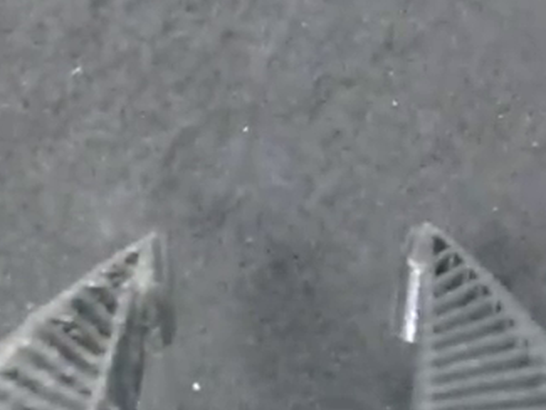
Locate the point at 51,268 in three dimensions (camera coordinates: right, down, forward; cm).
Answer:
(-4.4, 1.2, 15.0)

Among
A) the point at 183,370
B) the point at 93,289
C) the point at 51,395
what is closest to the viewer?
the point at 51,395

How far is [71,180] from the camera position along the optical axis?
0.496 feet

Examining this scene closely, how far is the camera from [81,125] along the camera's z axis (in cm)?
15.2

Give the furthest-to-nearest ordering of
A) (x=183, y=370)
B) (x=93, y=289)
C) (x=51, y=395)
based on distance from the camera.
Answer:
(x=183, y=370) > (x=93, y=289) > (x=51, y=395)

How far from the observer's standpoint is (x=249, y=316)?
0.501ft

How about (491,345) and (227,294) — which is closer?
(491,345)

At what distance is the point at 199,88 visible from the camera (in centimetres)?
15.4

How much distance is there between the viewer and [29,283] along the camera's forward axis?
149 millimetres

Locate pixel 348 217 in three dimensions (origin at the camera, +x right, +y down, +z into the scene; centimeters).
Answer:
(1.5, 0.3, 15.6)

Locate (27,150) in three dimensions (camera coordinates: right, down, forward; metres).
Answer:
(-0.049, -0.011, 0.151)

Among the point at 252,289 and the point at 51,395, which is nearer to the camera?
the point at 51,395

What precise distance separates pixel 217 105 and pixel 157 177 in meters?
0.019

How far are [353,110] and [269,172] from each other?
0.022 meters

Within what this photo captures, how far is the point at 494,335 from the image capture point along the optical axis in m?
0.106

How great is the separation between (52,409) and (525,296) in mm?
102

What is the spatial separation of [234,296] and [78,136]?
45 millimetres

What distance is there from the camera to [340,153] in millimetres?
156

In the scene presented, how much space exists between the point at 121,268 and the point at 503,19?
9.7 centimetres

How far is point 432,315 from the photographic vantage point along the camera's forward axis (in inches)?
4.43

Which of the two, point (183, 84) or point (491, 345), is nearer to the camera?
point (491, 345)

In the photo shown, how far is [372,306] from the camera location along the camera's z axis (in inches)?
6.10
